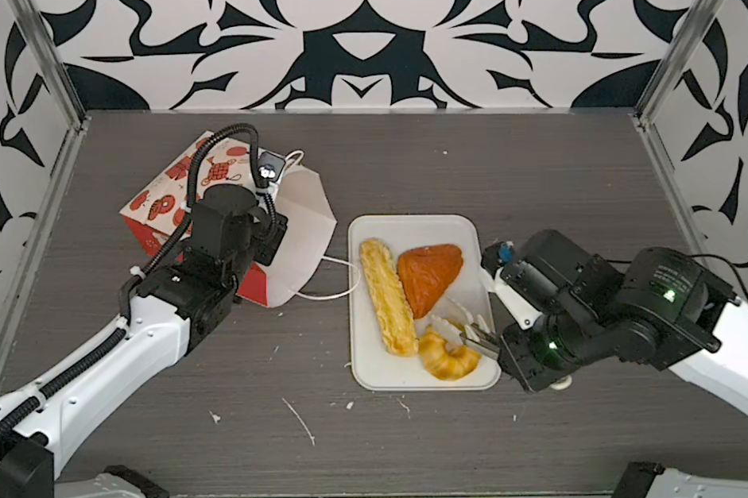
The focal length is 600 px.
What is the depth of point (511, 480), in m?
0.800
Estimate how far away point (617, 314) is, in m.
0.466
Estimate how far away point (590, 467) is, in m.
0.820
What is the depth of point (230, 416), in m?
0.854
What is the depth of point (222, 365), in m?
0.899
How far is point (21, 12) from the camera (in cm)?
105.6
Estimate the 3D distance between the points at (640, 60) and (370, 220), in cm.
63.1
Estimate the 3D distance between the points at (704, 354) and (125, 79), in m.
1.088
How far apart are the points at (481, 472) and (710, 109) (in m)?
0.751
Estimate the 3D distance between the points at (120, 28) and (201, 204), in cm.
63.4
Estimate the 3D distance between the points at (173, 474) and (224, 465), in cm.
6.9
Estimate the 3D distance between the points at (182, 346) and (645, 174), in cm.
97.4
